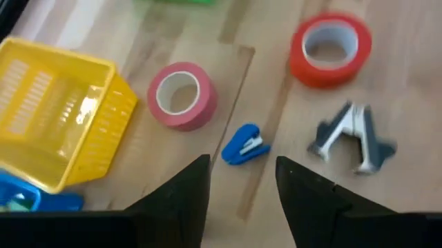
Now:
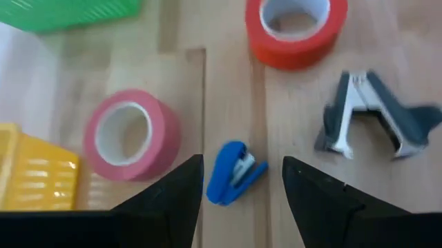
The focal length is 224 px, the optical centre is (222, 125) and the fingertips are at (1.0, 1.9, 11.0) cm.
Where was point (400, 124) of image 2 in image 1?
[370, 152]
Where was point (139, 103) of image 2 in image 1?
[195, 75]
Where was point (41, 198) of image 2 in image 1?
[111, 117]
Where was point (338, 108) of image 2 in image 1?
[330, 127]
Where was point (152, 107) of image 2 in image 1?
[203, 80]
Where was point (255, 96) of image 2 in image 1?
[279, 97]
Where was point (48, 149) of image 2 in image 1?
[125, 87]
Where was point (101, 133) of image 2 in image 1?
[161, 87]
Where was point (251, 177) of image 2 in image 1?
[255, 152]
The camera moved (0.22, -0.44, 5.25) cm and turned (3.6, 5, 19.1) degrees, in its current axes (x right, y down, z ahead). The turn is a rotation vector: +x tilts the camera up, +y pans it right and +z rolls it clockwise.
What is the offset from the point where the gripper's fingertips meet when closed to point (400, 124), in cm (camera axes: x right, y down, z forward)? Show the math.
In image 1: (370, 152)
Lens distortion: small
Without the rotation = (370, 152) rotated by (-3.6, -5, -19.1) degrees = (347, 120)
Disparity in x = 347 - 400 = -53 px
Pixels from centre = 347 - 222 = 125 px
Depth = (focal length * move right - pixels from centre * move ahead) / disparity = (224 * 0.22 - 125 * 5.25) / (-53) = (49.28 - 656.25) / (-53) = -606.97 / (-53) = 11.5 cm
Right of the camera ≈ 9.3 cm
Down from the camera ≈ -0.1 cm
From the fingertips = (right, down, depth) - fingertips = (9.3, -0.1, 11.5) - (1.0, 1.9, 11.0) = (8.3, -2.0, 0.5) cm
Would closing now pinch that exact spot? no
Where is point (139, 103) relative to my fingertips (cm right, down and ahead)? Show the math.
In image 1: (195, 75)
Lens distortion: small
Without the rotation = (195, 75) rotated by (-3.6, -5, -19.1) degrees = (163, 103)
Disparity in x = 163 - 139 = 24 px
Pixels from centre = 163 - 222 = -59 px
Depth = (focal length * move right - pixels from centre * move ahead) / disparity = (224 * 0.22 - (-59) * 5.25) / 24 = (49.28 - (-309.75)) / 24 = 359.03 / 24 = 15.0 cm
Right of the camera = (x - centre x) * depth / focal length = (139 - 222) * 15.0 / 224 = -5.6 cm
Down from the camera = (y - centre y) * depth / focal length = (103 - 125) * 15.0 / 224 = -1.5 cm
From the fingertips = (right, down, depth) - fingertips = (-5.6, -1.5, 15.0) - (1.0, 1.9, 11.0) = (-6.6, -3.4, 4.0) cm
Would closing now pinch that exact spot? no
